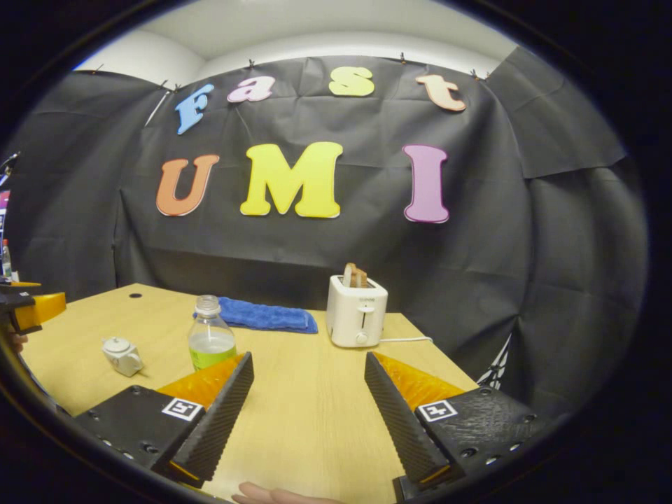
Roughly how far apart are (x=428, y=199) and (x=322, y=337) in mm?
554

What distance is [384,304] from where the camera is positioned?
50.4 cm

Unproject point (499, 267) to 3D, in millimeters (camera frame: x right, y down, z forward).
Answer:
(556, 55, 609)

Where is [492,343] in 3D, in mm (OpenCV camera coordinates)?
(595, 373, 617)

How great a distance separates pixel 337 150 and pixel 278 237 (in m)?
0.408

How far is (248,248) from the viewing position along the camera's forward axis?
2.486 ft

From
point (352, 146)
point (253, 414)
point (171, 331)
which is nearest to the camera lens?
point (253, 414)

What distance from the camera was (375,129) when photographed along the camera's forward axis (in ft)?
2.282

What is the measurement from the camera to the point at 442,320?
26.94 inches

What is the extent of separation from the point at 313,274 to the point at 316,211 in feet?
0.791

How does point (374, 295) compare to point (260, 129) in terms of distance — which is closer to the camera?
point (374, 295)

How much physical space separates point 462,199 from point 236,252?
0.802 metres

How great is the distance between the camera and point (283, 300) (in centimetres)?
77.5

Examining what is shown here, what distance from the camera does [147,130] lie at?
2.562 feet

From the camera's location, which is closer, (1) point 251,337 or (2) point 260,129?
(1) point 251,337

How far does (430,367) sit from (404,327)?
0.228m

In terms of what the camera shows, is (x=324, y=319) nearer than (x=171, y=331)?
No

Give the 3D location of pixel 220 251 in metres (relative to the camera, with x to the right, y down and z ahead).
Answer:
(-0.432, -0.003, 0.763)

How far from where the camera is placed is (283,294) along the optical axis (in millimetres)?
769

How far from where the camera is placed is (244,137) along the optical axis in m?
0.757

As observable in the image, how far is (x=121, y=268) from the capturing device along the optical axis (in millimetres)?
782

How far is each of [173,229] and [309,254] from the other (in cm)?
61.4

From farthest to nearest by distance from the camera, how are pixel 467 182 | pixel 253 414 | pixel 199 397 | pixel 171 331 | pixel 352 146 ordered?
1. pixel 352 146
2. pixel 467 182
3. pixel 171 331
4. pixel 253 414
5. pixel 199 397
